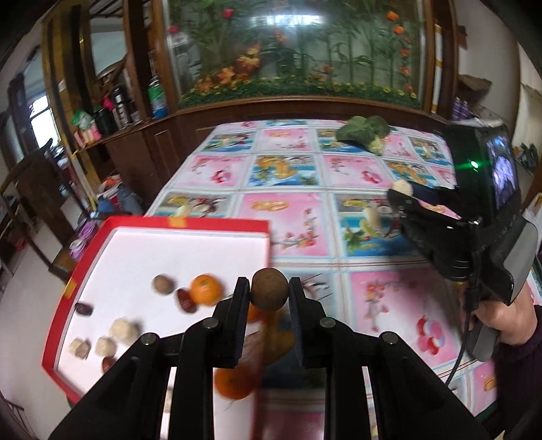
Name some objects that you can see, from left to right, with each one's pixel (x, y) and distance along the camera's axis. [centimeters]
1. red and white tray: [111, 281]; 21.0 cm
2. black thermos: [122, 104]; 113.2 cm
3. green plastic bottle: [156, 92]; 100.6 cm
4. green leafy vegetable: [367, 133]; 41.0 cm

